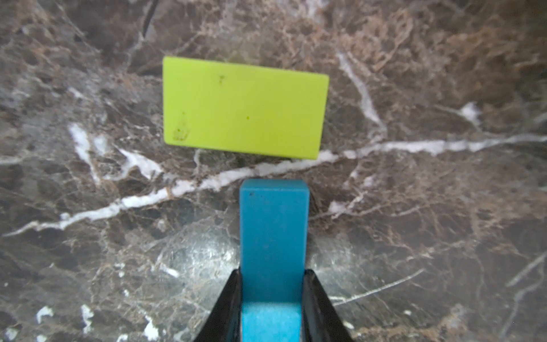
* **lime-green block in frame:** True
